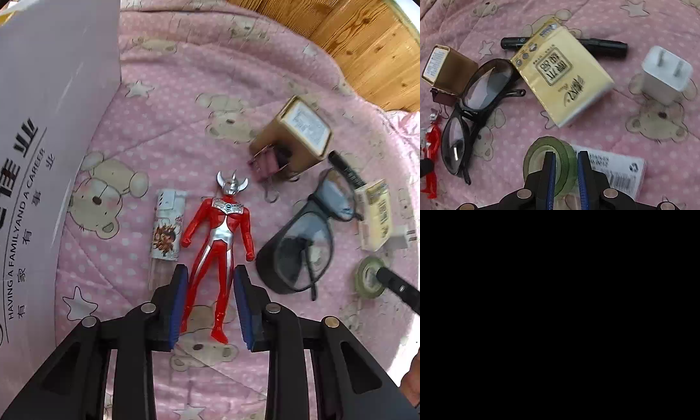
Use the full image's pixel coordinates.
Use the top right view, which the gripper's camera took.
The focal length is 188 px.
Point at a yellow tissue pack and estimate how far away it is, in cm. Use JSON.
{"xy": [563, 77], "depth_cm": 13.6}
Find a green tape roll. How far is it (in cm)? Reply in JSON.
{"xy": [536, 156], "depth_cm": 13.5}
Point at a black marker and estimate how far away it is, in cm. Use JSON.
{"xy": [605, 46], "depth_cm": 14.9}
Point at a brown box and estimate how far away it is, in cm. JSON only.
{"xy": [451, 71], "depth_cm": 17.7}
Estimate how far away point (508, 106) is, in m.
0.179
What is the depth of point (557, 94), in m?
0.138
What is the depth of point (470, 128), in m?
0.178
